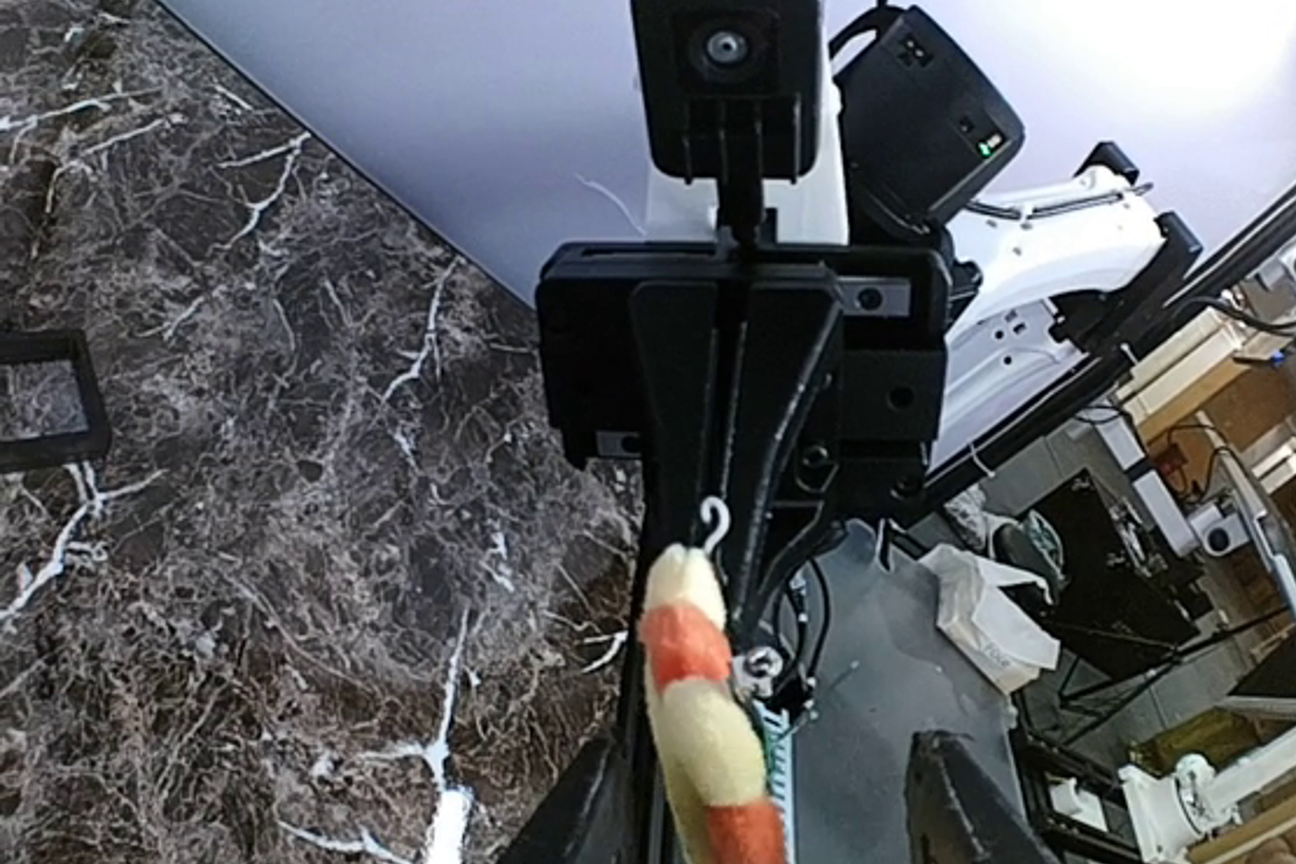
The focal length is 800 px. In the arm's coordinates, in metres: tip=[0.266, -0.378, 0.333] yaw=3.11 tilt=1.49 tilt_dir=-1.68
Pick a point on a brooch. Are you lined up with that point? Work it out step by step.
Brooch: at (708, 722)
Spot straight below the gripper: (756, 776)
Offset right in the image: about -0.008 m
Offset up in the image: about 0.005 m
Image right, in the arm's axes = (cos(yaw), sin(yaw)) = (cos(3.11), sin(3.11)) = (-1.000, 0.032)
Image up, in the arm's axes = (-sin(yaw), cos(yaw)) = (-0.032, -1.000)
Move = offset right * image right + offset up * image up = -0.008 * (-1.000, 0.032) + 0.005 * (-0.032, -1.000) = (0.008, -0.005) m
Target = tip + move = (0.266, -0.378) + (0.008, -0.005) = (0.274, -0.383) m
Length of the move = sqrt(0.008^2 + (-0.005)^2) = 0.009 m
Lined up (within 0.02 m)? 0.009 < 0.02, so yes
